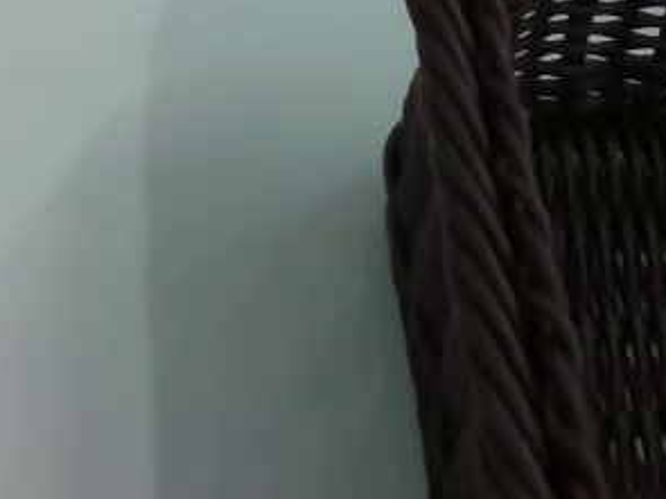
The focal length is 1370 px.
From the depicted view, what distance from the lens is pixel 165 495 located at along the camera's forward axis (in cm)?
26.6

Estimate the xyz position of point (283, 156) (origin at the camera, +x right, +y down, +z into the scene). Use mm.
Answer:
(-11, -21, 313)

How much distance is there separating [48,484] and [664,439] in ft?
0.400

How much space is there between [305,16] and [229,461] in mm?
119

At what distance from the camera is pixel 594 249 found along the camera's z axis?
300mm

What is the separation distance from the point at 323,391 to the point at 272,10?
102 mm

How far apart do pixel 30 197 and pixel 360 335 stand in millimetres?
77

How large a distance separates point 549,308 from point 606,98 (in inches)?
5.40

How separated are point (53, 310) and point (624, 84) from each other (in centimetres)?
13.8

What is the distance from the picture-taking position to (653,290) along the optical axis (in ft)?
0.979

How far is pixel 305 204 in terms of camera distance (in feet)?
1.010

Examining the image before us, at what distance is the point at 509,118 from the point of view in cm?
20.6

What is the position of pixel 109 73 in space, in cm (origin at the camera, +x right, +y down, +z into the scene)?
(-5.2, -4.1, 31.4)

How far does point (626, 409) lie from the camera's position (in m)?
0.282

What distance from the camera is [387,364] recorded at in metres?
0.292

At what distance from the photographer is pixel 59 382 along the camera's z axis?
0.273 m

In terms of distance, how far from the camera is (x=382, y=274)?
0.303 meters

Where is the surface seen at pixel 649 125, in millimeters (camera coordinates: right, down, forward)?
(72, -29, 319)
